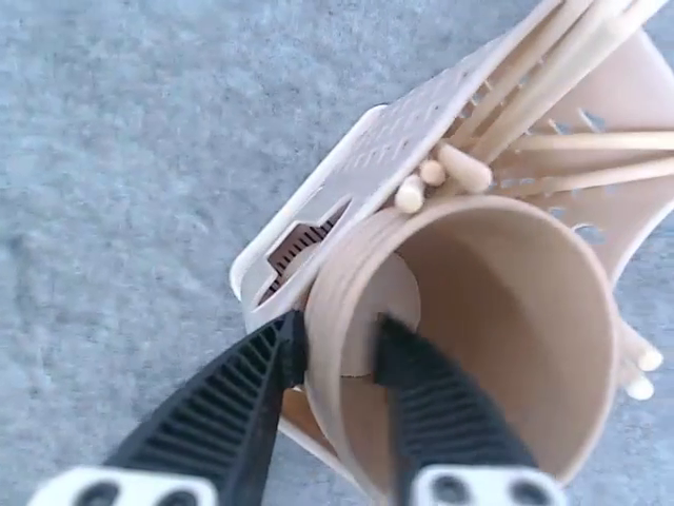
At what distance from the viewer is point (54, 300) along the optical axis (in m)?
0.254

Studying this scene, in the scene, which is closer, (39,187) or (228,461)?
(228,461)

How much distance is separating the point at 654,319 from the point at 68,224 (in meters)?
0.367

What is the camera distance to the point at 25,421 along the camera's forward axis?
25.8 cm

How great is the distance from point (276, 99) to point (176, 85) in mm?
53

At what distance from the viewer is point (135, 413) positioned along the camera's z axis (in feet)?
0.877

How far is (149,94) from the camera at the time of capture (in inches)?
9.96

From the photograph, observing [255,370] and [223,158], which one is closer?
[255,370]

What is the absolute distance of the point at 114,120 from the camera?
0.251 meters

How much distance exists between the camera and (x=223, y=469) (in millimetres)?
82

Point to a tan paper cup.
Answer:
(496, 307)

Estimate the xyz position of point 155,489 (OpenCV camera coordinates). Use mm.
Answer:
(-27, 38, 75)

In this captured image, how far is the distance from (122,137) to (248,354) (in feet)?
0.606

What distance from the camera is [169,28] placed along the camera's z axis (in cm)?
25.2

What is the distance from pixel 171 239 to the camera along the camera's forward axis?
0.261 meters

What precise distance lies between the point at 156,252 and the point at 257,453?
18.8cm

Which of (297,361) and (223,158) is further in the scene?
(223,158)

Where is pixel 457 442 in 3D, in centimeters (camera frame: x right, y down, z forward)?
(2.3, 3.6, 8.9)

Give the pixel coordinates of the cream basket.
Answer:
(378, 158)
